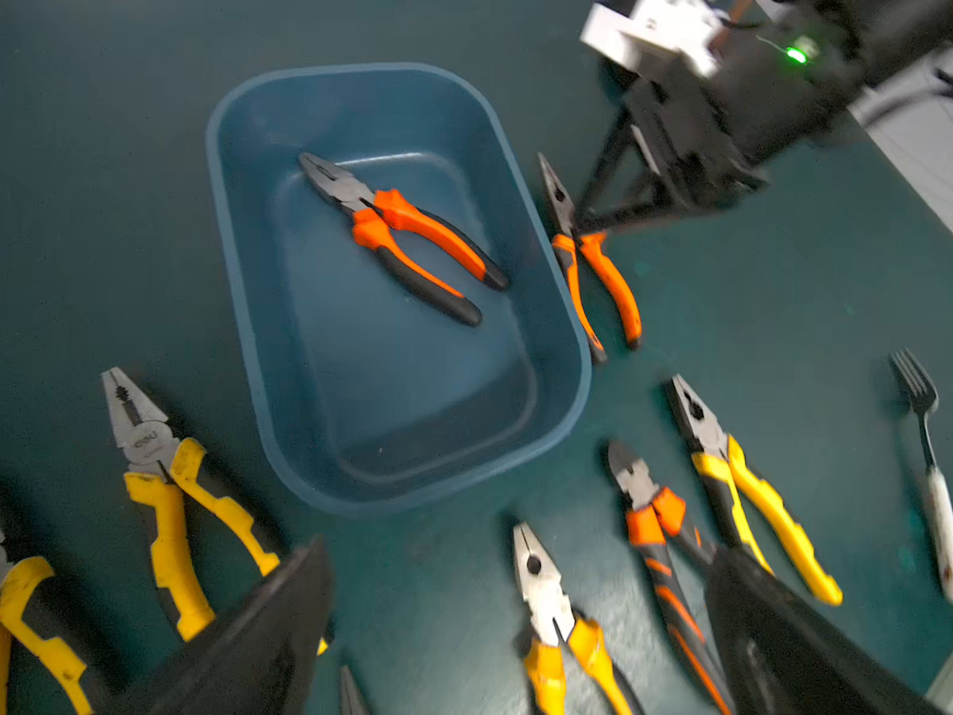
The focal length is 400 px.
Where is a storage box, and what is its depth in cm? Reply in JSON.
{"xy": [401, 403], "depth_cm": 25.2}
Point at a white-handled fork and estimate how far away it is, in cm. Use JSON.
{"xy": [946, 537], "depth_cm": 29.9}
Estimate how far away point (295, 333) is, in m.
0.249
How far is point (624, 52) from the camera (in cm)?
23.0
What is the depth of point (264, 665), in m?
0.075
